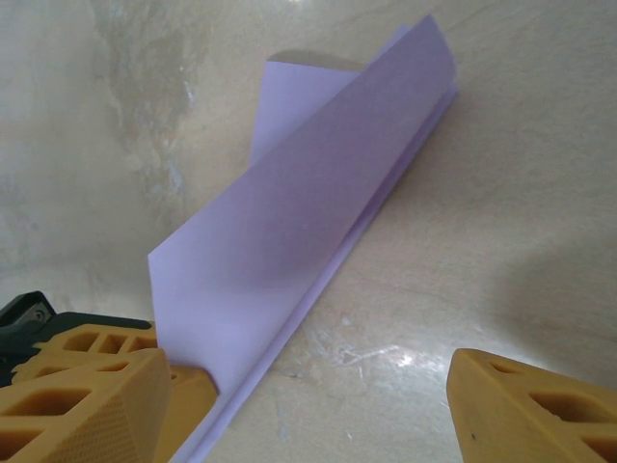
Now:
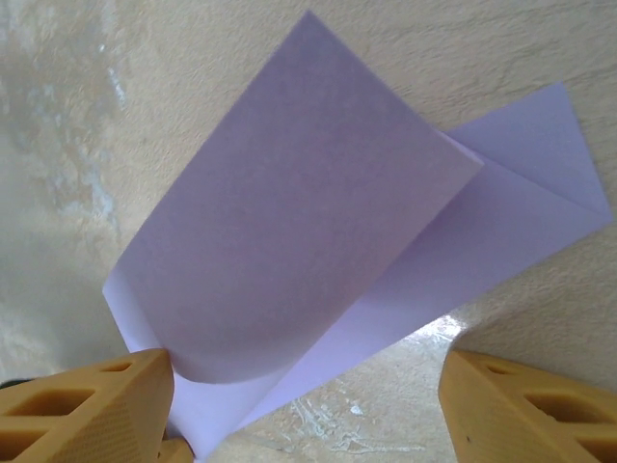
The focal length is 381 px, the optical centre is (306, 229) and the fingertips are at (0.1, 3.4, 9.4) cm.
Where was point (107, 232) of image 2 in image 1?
[177, 204]
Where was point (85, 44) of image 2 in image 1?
[171, 68]
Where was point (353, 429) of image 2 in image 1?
[345, 341]
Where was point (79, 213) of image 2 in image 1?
[159, 193]
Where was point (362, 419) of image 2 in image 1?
[351, 329]
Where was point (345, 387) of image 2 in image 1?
[337, 300]
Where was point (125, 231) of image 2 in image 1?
[189, 200]
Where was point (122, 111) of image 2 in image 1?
[191, 109]
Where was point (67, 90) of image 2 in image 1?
[159, 102]
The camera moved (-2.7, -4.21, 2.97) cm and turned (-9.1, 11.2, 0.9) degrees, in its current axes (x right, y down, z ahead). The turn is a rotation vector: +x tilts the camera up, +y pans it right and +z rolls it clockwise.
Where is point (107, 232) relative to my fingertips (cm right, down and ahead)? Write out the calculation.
Match in image 1: (177, 204)
Lens distortion: small
Corrected for the turn = (177, 204) rotated by (9.1, -11.2, -0.9) degrees = (81, 139)
Shift in y = 139 − 232 = -93 px
Pixels from centre = 139 − 229 = -90 px
Depth = (focal length × move down − pixels from centre × move ahead) / shift = (381 × (-4.21) − (-90) × 2.97) / (-93) = (-1604.01 − (-267.3)) / (-93) = -1336.71 / (-93) = 14.4 cm
Right of the camera = (x − centre x) × depth / focal length = (107 − 306) × 14.4 / 381 = -7.5 cm
Down from the camera = (y − centre y) × depth / focal length = (232 − 229) × 14.4 / 381 = 0.1 cm
From the fingertips = (right, down, depth) − fingertips = (-7.5, 0.1, 14.4) − (0.1, 3.4, 9.4) = (-7.6, -3.3, 5.0) cm
Between the fingers? no
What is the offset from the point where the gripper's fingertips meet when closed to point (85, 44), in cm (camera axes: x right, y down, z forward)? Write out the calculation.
Match in image 1: (171, 68)
Lens distortion: small
Corrected for the turn = (171, 68) rotated by (9.1, -11.2, -0.9) degrees = (58, -28)
Shift in y = -28 − 44 = -72 px
Pixels from centre = -28 − 229 = -257 px
Depth = (focal length × move down − pixels from centre × move ahead) / shift = (381 × (-4.21) − (-257) × 2.97) / (-72) = (-1604.01 − (-763.29)) / (-72) = -840.72 / (-72) = 11.7 cm
Right of the camera = (x − centre x) × depth / focal length = (85 − 306) × 11.7 / 381 = -6.8 cm
Down from the camera = (y − centre y) × depth / focal length = (44 − 229) × 11.7 / 381 = -5.7 cm
From the fingertips = (right, down, depth) − fingertips = (-6.8, -5.7, 11.7) − (0.1, 3.4, 9.4) = (-6.9, -9.1, 2.3) cm
Between the fingers? no
